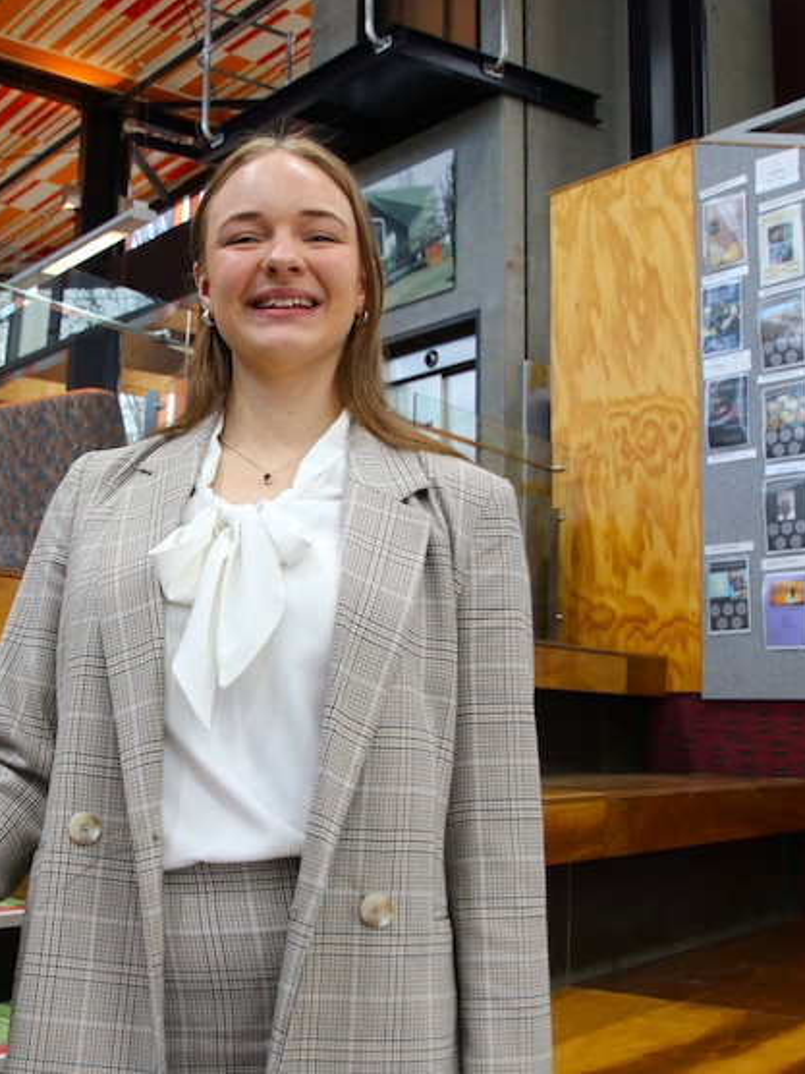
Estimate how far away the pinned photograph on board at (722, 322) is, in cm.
396.3
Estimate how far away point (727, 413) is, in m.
3.889
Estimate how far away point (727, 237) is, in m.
3.994
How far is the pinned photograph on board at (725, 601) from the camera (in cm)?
382.2
